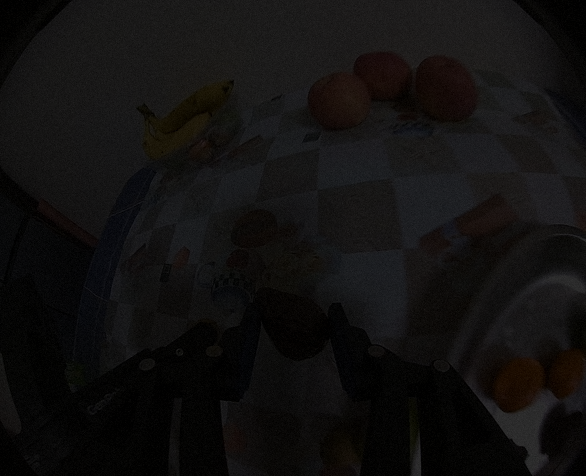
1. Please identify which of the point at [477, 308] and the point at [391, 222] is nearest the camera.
point at [477, 308]
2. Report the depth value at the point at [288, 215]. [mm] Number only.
195
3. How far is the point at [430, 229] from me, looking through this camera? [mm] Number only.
137
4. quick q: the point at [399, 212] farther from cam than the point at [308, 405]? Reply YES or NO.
YES
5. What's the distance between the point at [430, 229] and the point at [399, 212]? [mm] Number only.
28
